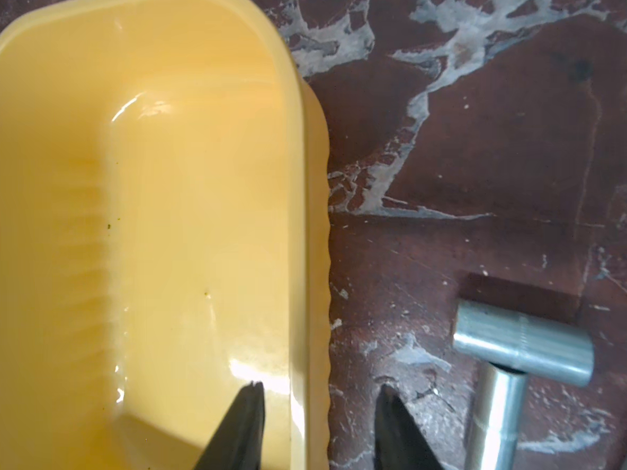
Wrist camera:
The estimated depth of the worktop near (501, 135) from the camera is 14cm.
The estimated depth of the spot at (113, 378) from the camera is 23cm.
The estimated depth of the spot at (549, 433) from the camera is 16cm.
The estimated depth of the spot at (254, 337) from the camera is 19cm.
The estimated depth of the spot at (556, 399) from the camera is 15cm.
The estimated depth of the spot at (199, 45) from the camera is 15cm.
